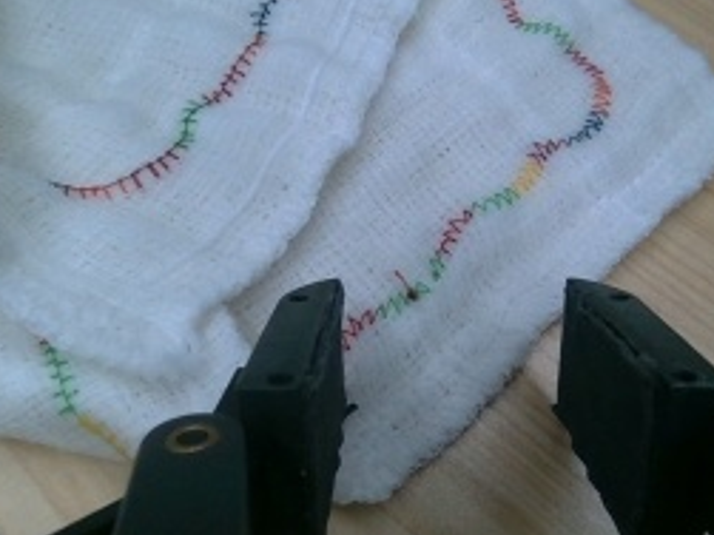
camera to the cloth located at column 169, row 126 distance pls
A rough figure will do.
approx. 11cm
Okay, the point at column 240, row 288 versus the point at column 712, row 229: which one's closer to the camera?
the point at column 240, row 288
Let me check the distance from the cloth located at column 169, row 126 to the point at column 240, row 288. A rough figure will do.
approx. 3cm
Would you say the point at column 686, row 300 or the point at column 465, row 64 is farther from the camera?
the point at column 465, row 64
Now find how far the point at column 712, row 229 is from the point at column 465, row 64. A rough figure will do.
approx. 7cm
